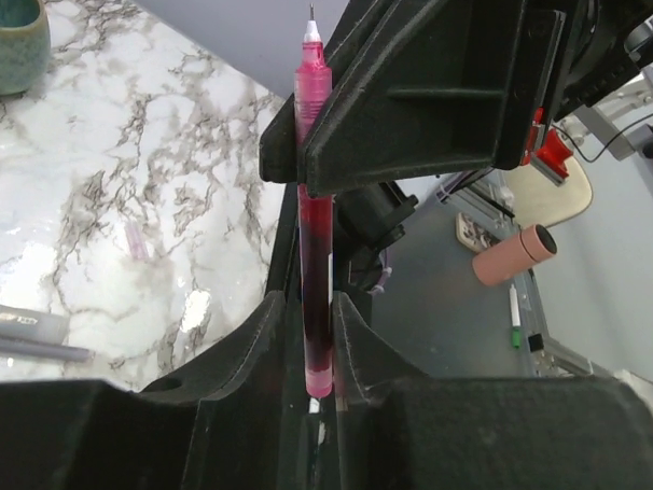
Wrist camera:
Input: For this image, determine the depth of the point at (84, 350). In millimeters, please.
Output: The camera sees the point at (84, 350) at a depth of 344 millimeters.
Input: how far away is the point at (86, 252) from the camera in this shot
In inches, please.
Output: Along the camera's viewing axis, the point at (86, 252) is 15.4 inches out.
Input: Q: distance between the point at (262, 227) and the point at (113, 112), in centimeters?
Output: Taking depth into account, the point at (262, 227) and the point at (113, 112) are 21.6 centimeters apart.
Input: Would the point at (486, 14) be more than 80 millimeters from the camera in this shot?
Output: yes
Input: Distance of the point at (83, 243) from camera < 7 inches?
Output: no
